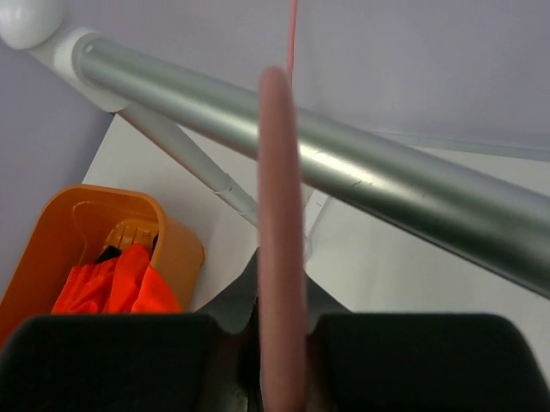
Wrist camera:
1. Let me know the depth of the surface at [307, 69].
Approximately 52.6 cm
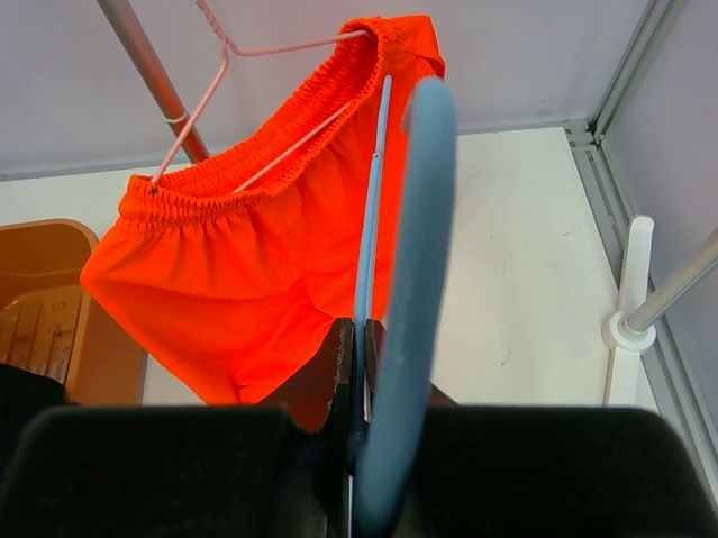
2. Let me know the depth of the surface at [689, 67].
Approximately 55.5 cm
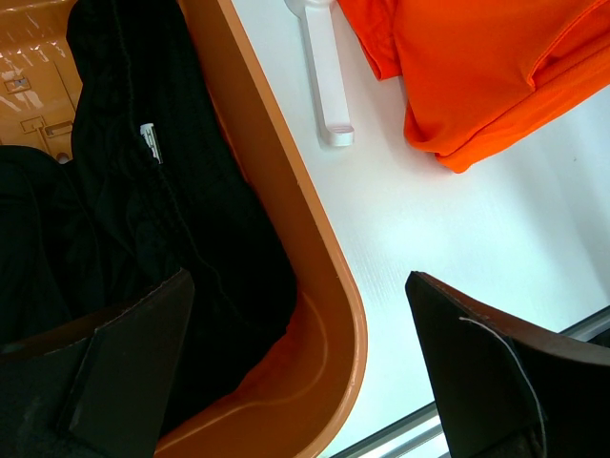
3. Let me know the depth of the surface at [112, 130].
Approximately 28.4 cm
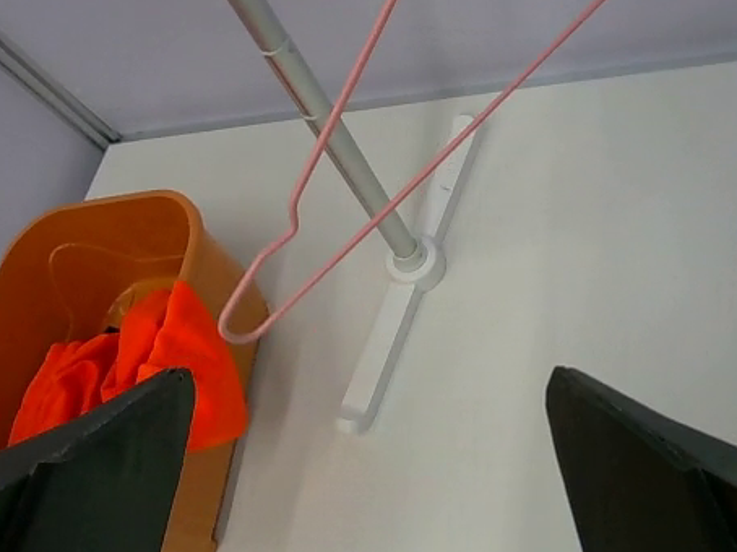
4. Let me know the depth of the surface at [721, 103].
Approximately 61.9 cm
